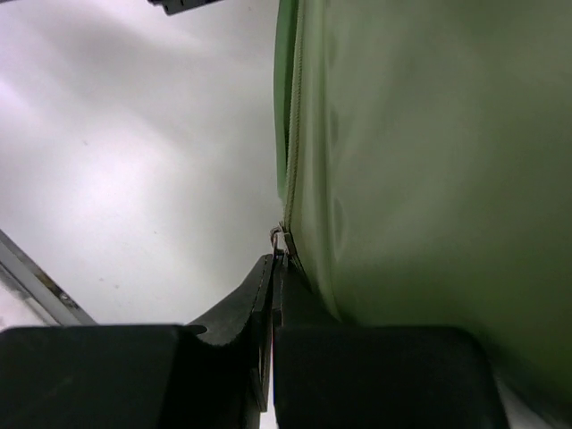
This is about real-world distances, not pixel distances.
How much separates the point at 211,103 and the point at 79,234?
0.144 m

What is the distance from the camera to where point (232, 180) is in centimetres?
27.1

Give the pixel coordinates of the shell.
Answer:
(420,161)

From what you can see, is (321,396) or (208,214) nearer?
(321,396)

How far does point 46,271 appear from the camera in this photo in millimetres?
256

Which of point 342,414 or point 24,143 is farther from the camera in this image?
point 24,143

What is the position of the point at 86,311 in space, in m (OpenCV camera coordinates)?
(-0.143, 0.067, 0.248)

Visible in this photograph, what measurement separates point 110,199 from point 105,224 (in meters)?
0.020

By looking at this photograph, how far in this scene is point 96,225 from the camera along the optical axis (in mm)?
264

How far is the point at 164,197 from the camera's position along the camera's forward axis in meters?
0.269

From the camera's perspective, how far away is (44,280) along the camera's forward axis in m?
0.254

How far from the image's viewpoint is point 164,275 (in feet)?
0.831

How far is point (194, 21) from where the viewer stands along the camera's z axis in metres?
0.311

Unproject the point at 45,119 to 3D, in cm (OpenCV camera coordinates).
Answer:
(-20.1, -8.1, 29.0)

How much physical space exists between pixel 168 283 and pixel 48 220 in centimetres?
10.8

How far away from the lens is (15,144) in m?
0.284

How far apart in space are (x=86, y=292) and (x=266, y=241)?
0.135m

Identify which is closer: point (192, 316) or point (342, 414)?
point (342, 414)
